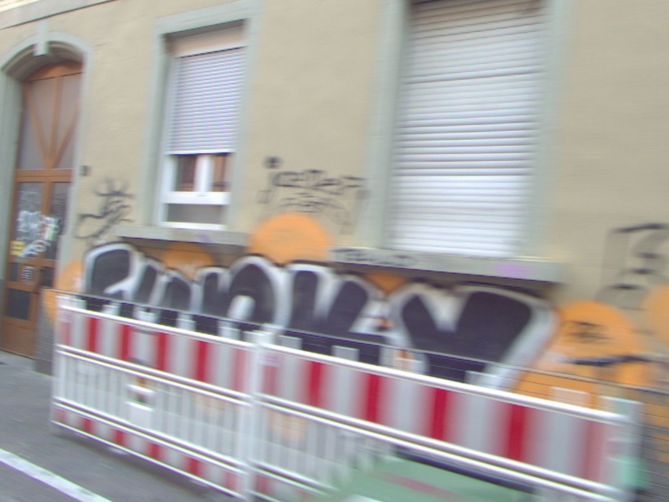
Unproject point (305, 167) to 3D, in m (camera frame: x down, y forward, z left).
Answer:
(-0.71, 5.62, 0.25)

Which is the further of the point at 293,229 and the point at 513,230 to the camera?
the point at 293,229

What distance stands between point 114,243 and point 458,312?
418cm

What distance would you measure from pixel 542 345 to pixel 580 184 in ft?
3.57

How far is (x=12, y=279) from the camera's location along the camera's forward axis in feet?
29.3

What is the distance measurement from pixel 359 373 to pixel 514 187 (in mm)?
2187

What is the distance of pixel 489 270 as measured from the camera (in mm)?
4383

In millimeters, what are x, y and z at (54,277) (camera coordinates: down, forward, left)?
(345, 8117, 3604)

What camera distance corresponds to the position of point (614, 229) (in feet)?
13.4

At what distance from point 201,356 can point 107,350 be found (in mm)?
994

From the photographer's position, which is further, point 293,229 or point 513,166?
point 293,229

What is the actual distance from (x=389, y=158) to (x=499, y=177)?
3.10 feet

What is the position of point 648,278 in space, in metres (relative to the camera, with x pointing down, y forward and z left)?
(0.17, 3.93, -2.02)

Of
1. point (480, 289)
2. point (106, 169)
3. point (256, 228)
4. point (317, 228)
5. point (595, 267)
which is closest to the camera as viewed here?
point (595, 267)

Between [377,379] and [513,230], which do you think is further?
[513,230]

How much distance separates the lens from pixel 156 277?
21.6 feet

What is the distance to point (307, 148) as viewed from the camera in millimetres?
5634

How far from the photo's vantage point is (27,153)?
9.19 meters

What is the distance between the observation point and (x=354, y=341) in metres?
4.92

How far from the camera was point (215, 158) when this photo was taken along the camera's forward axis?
6.59 metres

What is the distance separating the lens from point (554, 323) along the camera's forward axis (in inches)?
168

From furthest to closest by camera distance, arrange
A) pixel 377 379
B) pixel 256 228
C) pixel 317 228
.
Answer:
1. pixel 256 228
2. pixel 317 228
3. pixel 377 379

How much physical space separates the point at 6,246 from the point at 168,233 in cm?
382
